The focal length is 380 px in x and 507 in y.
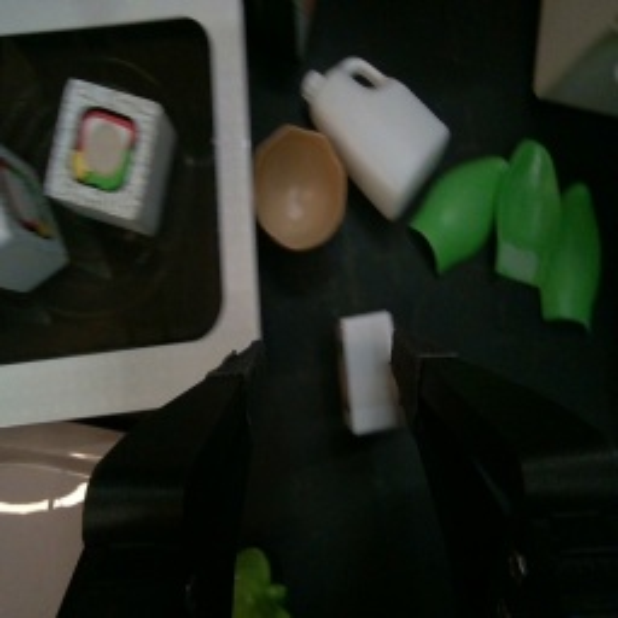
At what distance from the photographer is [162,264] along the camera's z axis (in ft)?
0.560

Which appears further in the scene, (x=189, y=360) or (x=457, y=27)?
(x=457, y=27)

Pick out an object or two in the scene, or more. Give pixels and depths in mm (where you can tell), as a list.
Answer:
- small white block [365, 377]
- tray [237, 218]: 169 mm
- brown shell [300, 187]: 189 mm
- white bottle [380, 133]: 181 mm

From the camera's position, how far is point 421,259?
20.1 centimetres

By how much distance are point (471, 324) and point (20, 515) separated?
24.0cm

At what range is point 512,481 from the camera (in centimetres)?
7.4

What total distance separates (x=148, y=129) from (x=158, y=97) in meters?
0.033

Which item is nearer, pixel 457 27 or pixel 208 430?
pixel 208 430

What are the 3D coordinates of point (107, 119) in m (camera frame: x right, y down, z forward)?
(-0.082, -0.058, 0.153)

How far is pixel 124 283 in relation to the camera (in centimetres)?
17.0

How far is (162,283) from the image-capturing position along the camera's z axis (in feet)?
0.557

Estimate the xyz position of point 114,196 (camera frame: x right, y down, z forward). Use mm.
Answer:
(-78, -34, 151)

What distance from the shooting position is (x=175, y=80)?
17.9cm

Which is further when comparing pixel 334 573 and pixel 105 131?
pixel 334 573

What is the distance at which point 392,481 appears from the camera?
0.631ft

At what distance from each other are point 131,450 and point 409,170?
148 millimetres

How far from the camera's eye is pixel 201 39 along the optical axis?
179 mm

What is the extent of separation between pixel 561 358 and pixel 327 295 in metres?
0.126
